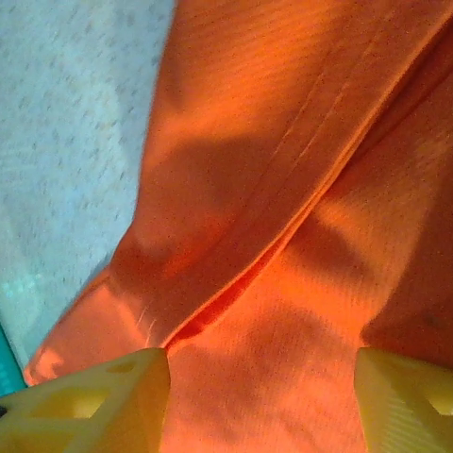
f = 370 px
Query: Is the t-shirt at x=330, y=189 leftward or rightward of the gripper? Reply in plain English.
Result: Compared with the jaws, the t-shirt at x=330, y=189 is off to the right.
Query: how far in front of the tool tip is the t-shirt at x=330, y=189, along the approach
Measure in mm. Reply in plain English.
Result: The along-axis distance from the fingertips to the t-shirt at x=330, y=189 works out to 16 millimetres.
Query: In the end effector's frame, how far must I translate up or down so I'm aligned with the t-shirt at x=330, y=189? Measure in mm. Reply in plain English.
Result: For the arm to point straight at the t-shirt at x=330, y=189, its up/down shift in the gripper frame is 42 millimetres up.
